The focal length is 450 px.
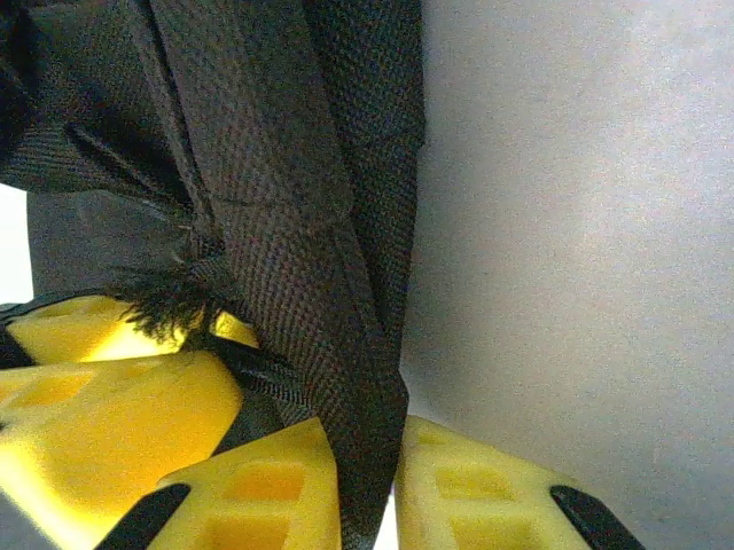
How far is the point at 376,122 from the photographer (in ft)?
0.23

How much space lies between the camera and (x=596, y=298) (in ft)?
0.21

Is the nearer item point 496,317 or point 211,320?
point 496,317

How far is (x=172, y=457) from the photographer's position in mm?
83

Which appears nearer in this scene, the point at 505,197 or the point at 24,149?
the point at 505,197

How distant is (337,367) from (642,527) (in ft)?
0.18

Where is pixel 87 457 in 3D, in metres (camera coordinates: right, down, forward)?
(-0.045, 0.029, 0.072)

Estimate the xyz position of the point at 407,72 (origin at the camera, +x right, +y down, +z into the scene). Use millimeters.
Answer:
(7, -31, 68)

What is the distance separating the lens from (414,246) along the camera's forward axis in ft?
0.29

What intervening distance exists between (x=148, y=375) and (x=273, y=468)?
0.03 m

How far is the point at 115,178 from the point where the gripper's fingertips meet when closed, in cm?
10.2

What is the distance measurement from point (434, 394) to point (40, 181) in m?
0.15

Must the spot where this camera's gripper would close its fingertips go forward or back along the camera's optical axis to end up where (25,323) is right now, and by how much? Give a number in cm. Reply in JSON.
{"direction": "forward", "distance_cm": 2.3}

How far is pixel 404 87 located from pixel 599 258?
0.125ft

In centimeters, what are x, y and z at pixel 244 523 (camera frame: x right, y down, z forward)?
(-1.6, 3.3, 5.9)

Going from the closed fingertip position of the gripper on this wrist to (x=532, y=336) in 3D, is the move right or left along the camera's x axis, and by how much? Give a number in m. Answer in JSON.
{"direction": "right", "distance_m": 0.027}

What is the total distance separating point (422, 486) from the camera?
0.210ft

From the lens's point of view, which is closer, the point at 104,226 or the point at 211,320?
the point at 211,320

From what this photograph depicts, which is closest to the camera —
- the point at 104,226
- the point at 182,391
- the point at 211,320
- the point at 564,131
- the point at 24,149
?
the point at 564,131

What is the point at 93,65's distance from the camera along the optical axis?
11.5 cm

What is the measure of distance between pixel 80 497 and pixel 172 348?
4.8 cm

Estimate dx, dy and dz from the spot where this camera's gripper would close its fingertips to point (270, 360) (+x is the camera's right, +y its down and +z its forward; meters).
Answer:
(-0.022, -0.015, 0.006)

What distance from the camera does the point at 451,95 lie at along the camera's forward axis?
0.240 ft

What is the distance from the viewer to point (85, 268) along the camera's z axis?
0.620ft

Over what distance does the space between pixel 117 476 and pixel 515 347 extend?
0.07 meters

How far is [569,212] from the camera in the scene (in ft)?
0.21

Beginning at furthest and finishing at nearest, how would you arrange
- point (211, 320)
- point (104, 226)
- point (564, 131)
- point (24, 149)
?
1. point (104, 226)
2. point (24, 149)
3. point (211, 320)
4. point (564, 131)
